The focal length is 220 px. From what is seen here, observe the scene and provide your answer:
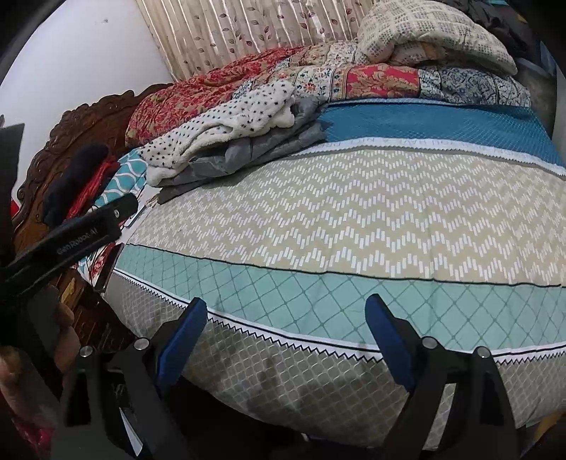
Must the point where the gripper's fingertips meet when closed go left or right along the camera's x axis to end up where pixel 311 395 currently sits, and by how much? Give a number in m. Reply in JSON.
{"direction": "right", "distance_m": 0.027}

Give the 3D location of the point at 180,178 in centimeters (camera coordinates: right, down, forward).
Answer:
(-26.5, -15.4, 49.7)

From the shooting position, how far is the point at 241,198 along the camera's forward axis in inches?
16.89

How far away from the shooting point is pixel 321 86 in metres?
0.585

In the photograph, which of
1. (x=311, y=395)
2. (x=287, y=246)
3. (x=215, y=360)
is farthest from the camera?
(x=287, y=246)

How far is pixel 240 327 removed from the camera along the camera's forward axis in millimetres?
246

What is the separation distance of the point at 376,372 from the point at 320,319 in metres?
0.085

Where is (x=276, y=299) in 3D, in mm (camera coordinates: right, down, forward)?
(-9, 74, 256)

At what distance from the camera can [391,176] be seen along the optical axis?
1.073ft

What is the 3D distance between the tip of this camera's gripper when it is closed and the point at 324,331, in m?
0.111

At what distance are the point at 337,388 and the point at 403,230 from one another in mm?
208

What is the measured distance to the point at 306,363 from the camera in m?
0.195

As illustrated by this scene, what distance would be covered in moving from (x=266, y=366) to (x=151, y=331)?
0.210 m

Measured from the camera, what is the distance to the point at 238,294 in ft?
0.910

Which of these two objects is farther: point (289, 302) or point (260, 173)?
point (260, 173)

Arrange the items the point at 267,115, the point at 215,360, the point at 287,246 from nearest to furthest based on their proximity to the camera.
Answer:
the point at 215,360, the point at 287,246, the point at 267,115

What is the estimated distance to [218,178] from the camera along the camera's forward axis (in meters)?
0.516

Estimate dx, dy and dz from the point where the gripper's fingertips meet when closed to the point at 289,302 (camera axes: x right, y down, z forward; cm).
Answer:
(0.5, 3.9, 11.8)

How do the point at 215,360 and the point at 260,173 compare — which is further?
the point at 260,173

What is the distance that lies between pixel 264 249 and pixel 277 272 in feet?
0.165

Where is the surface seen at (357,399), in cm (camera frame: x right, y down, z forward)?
(7.0, 15.3, 15.5)

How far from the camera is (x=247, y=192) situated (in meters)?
0.435

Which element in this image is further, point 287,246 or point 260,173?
point 260,173

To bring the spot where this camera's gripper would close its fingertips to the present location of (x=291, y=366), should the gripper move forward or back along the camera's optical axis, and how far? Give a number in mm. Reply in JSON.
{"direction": "forward", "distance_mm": 69}

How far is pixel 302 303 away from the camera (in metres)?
0.241

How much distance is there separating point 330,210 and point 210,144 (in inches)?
12.30

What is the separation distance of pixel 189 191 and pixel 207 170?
0.115 meters
